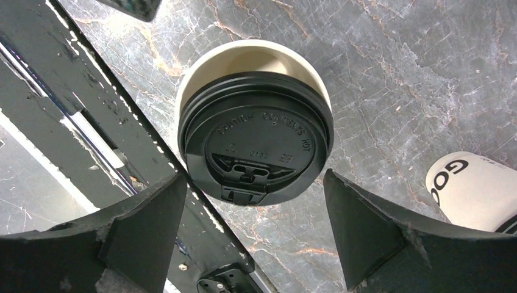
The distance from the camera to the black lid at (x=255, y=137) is 5 in.
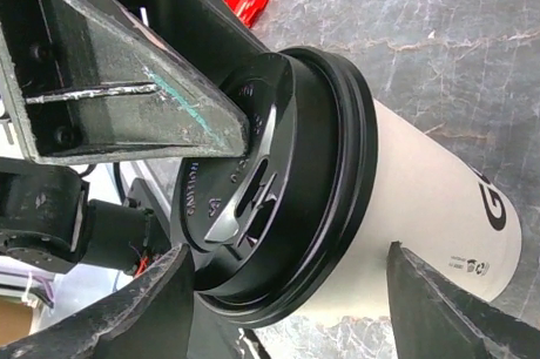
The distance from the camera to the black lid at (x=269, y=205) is 5 in.
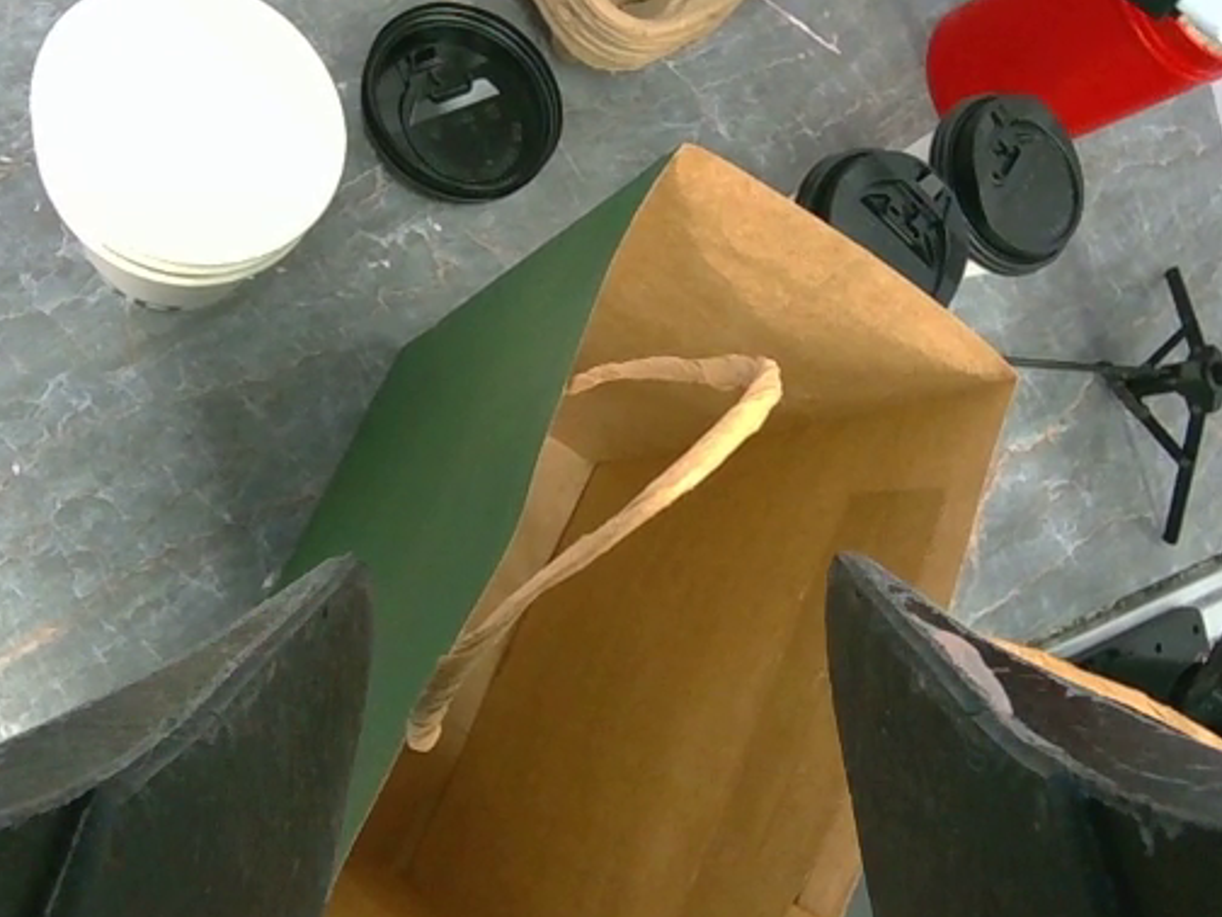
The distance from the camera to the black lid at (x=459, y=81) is 19 in.
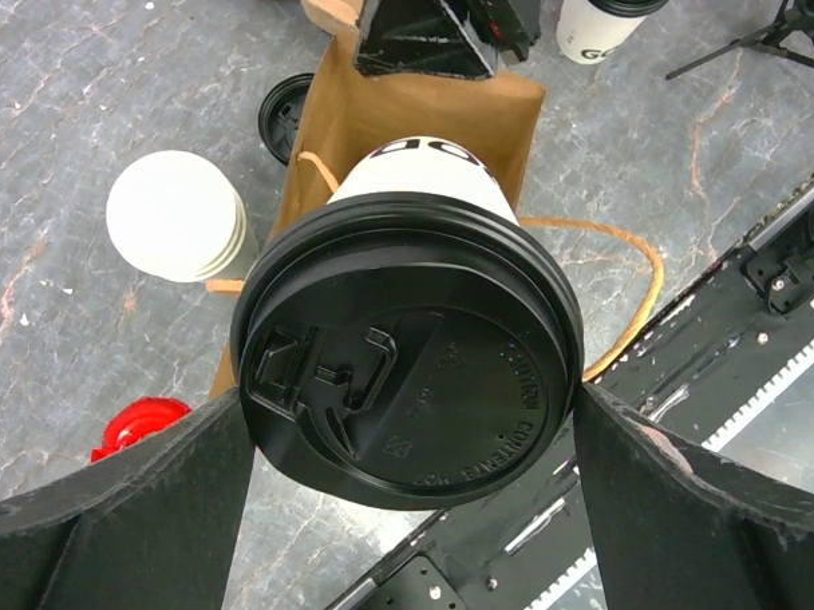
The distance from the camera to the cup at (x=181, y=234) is 16 in.
